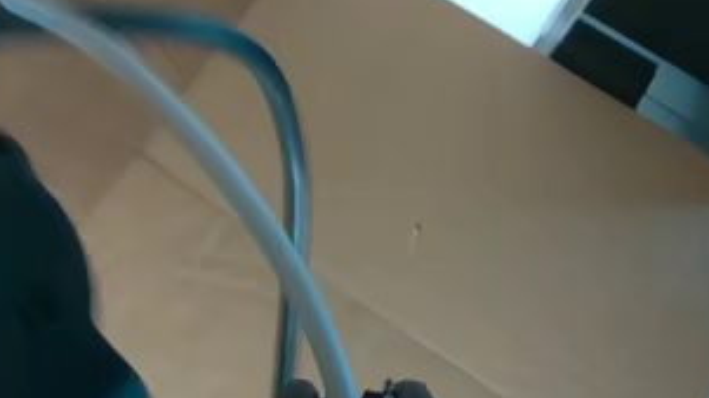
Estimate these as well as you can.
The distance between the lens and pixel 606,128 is 100.7 centimetres.
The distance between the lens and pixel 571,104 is 101.4 centimetres.
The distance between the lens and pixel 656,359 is 95.1 centimetres.
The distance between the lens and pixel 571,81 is 102.0 centimetres.
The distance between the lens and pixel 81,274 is 12.8 centimetres.
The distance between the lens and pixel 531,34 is 100.3 centimetres.
